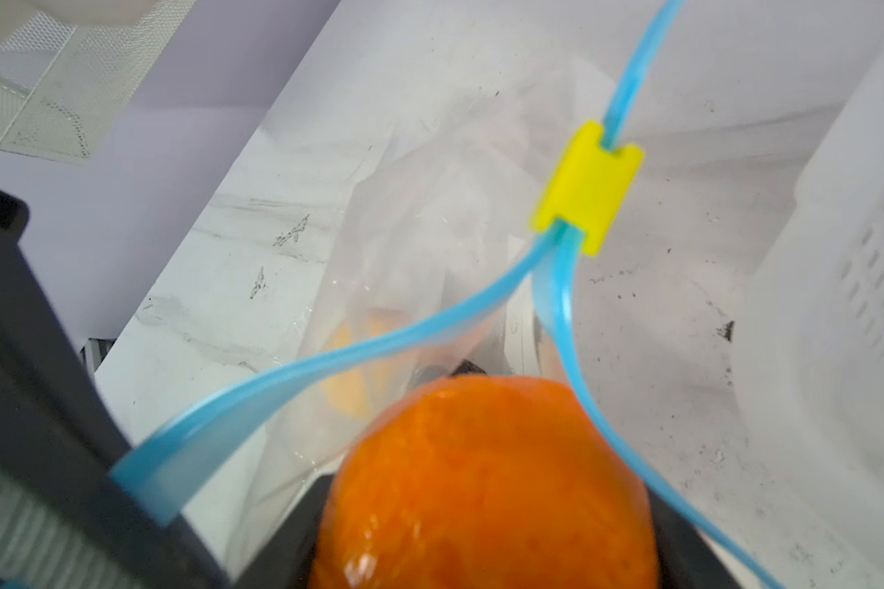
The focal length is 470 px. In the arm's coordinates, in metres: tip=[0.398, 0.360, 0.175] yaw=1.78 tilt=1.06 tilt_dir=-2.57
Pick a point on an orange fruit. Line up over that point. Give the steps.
Orange fruit: pixel (485, 541)
Where the gripper would land: (474, 496)
Error right in the image ≈ 0.016 m
Error up in the image ≈ -0.005 m
Image right, in the arm's axes = (cos(yaw), sin(yaw)) = (cos(1.78), sin(1.78)) = (-0.208, 0.978)
Image up, in the arm's axes = (-sin(yaw), cos(yaw)) = (-0.978, -0.208)
Move = error right × image right + error up × image up = 0.016 × (-0.208, 0.978) + (-0.005) × (-0.978, -0.208) = (0.002, 0.017) m
New position = tip + move = (0.398, 0.360) + (0.002, 0.017) = (0.400, 0.377) m
Length of the move = √(0.002² + 0.017²) = 0.017 m
Lined up already (within 0.02 m)? 0.017 < 0.02, so yes
